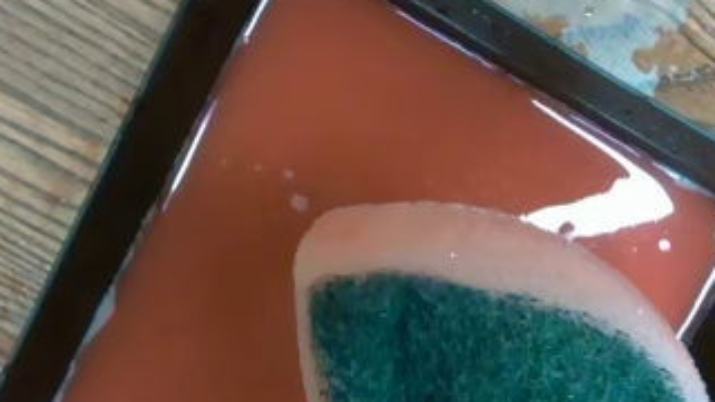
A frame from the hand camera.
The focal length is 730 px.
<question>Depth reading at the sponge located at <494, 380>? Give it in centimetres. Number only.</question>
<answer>7.6</answer>
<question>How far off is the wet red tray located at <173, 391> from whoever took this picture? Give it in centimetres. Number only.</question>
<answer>24.1</answer>
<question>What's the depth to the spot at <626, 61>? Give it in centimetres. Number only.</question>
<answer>23.0</answer>
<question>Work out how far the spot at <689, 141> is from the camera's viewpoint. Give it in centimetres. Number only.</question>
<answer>20.4</answer>
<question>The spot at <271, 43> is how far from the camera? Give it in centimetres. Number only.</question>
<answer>23.3</answer>
